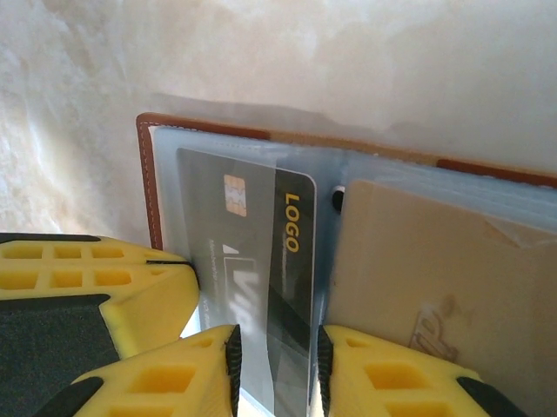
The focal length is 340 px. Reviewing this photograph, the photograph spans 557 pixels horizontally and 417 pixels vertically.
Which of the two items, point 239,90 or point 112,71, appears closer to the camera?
point 239,90

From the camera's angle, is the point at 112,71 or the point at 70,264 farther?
the point at 112,71

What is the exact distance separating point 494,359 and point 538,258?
0.86 inches

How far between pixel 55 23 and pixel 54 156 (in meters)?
0.072

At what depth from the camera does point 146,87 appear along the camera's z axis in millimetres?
128

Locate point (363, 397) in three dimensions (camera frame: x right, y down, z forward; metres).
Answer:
(0.014, 0.032, 0.058)

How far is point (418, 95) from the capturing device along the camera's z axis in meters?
0.073

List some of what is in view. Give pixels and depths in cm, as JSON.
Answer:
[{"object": "beige card", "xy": [418, 261], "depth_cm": 7.0}]

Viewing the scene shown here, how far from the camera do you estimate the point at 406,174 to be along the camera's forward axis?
0.069 meters

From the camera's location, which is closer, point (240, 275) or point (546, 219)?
point (546, 219)

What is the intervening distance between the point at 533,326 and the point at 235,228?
0.071m

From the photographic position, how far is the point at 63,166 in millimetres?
189

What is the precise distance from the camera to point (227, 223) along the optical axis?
0.101 m

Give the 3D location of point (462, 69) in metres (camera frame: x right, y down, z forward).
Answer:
(0.036, -0.028, 0.067)

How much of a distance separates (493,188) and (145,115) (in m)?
0.119

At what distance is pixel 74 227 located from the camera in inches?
7.90

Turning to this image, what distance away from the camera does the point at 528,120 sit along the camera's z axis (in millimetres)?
63

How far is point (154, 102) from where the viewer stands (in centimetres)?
12.7
